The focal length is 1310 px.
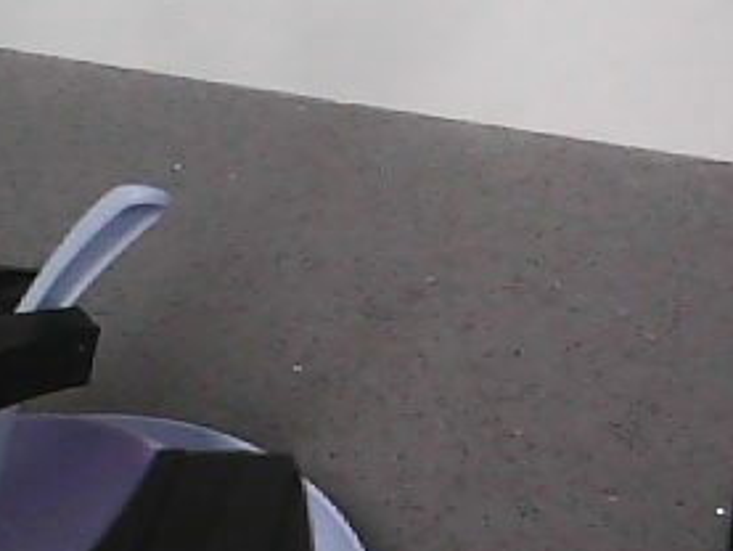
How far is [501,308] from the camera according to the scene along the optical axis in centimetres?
59.3

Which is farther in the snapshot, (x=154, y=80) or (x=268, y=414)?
(x=154, y=80)

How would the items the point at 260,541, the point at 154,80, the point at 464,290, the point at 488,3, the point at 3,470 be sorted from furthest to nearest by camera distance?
the point at 154,80, the point at 488,3, the point at 464,290, the point at 3,470, the point at 260,541

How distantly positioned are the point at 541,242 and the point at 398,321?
0.089 meters

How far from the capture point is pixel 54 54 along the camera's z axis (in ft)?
2.582

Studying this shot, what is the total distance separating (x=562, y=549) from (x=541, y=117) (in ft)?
0.959

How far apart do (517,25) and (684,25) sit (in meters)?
0.088

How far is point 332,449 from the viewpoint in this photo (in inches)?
20.82

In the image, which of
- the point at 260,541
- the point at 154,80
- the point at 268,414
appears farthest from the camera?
the point at 154,80

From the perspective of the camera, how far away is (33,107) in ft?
2.434

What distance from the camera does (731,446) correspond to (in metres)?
0.521

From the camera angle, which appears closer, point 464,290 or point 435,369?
point 435,369

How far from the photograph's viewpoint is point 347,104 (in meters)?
0.739

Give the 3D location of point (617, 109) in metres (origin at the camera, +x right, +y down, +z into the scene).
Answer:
(0.134, -0.088, 0.688)

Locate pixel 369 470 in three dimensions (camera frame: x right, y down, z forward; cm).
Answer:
(0.2, 7.6, 51.9)

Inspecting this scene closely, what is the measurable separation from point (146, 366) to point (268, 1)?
0.242m

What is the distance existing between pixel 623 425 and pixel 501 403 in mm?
51

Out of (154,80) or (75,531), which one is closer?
(75,531)

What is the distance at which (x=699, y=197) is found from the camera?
2.164 ft

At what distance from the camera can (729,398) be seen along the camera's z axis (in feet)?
1.777

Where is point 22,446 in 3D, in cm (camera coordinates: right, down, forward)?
(-11.5, 5.7, 47.1)

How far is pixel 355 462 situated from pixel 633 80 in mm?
274

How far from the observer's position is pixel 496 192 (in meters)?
0.666
